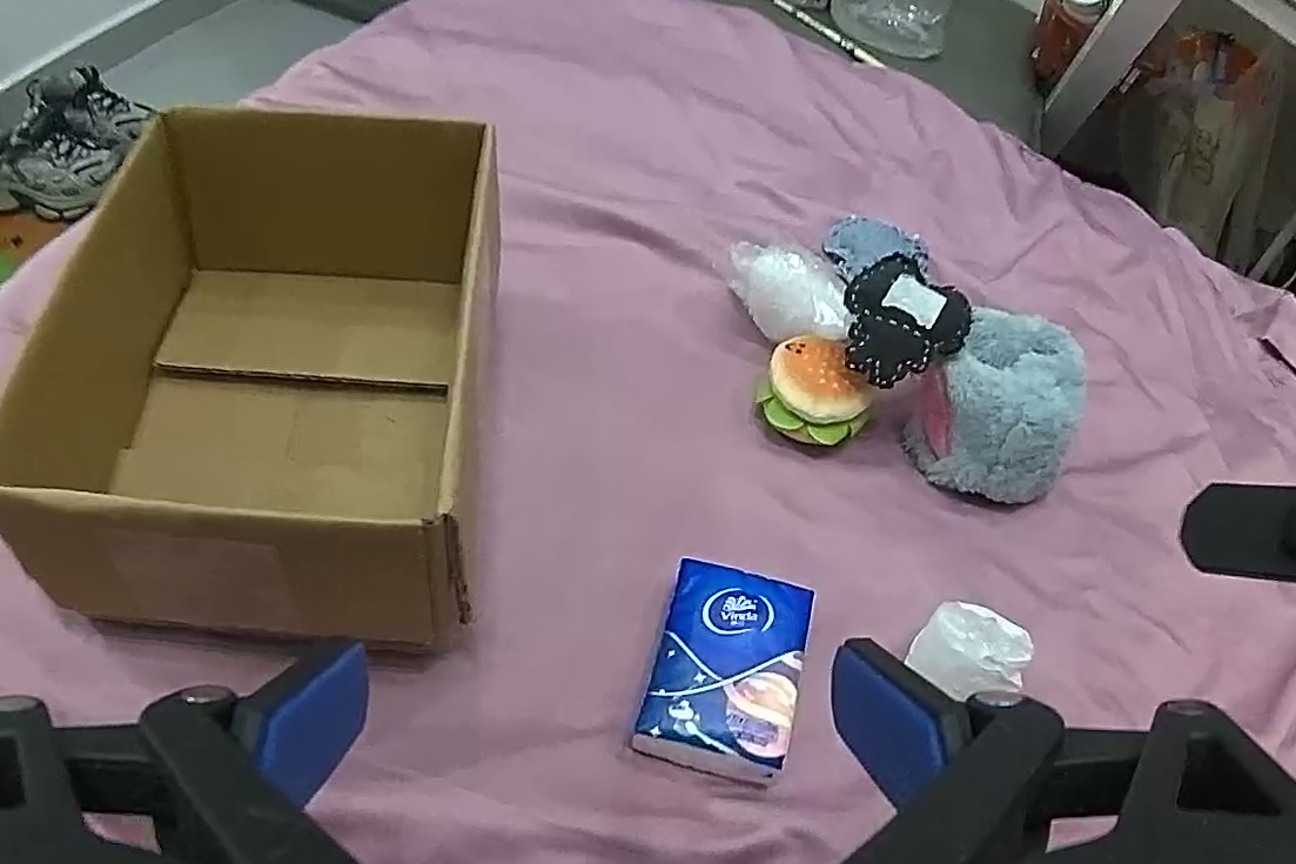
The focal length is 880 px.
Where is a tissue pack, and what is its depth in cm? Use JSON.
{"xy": [725, 671], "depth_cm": 28.5}
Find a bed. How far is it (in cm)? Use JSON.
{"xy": [611, 152], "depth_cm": 49.8}
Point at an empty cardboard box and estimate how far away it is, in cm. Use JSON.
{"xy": [259, 363], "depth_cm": 36.3}
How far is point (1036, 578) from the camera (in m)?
0.348
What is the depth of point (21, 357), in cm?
24.0
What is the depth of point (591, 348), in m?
0.400
